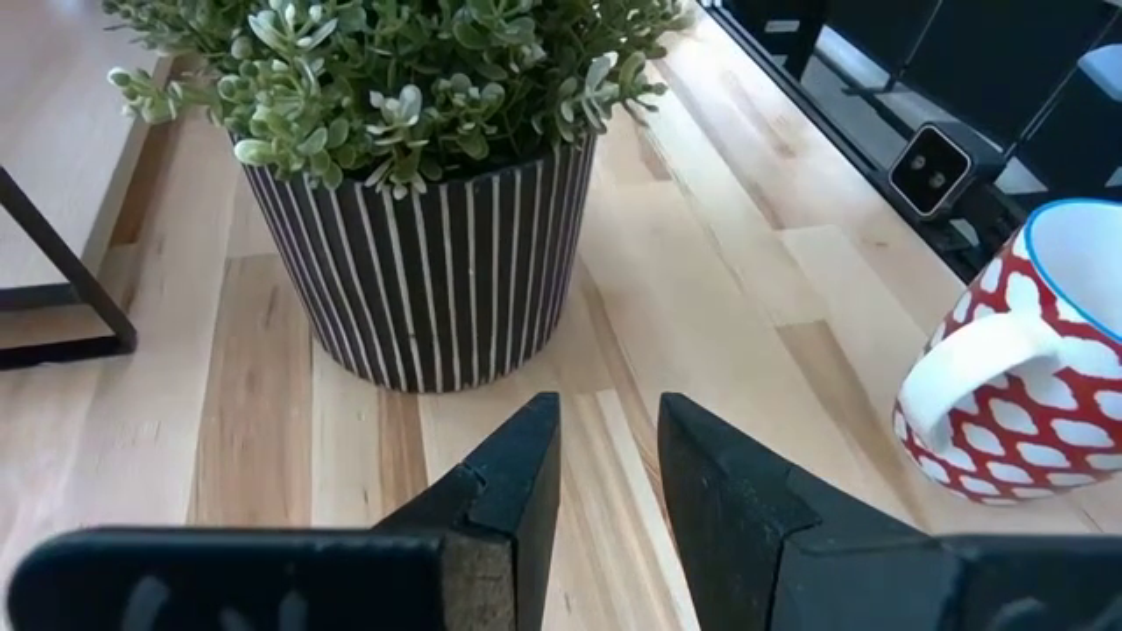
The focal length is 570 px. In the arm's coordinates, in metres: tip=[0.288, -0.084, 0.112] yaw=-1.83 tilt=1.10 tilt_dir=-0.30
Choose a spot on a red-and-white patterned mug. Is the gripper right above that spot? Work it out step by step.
Red-and-white patterned mug: pixel (1007, 404)
Going straight down, the gripper lands at: (570, 612)
Gap right in the image ≈ 0.148 m
Gap up in the image ≈ 0.052 m
Image right, in the arm's axes = (cos(yaw), sin(yaw)) = (cos(-1.83), sin(-1.83)) = (-0.256, -0.967)
Image up, in the arm's axes = (-sin(yaw), cos(yaw)) = (0.967, -0.256)
Move = gap right * image right + gap up * image up = 0.148 * (-0.256, -0.967) + 0.052 * (0.967, -0.256) = (0.012, -0.156) m
New position = tip + move = (0.288, -0.084) + (0.012, -0.156) = (0.300, -0.240) m
Distance to move = sqrt(0.012^2 + (-0.156)^2) = 0.156 m
Lined up (within 0.02 m)? 0.156 >= 0.02, so no
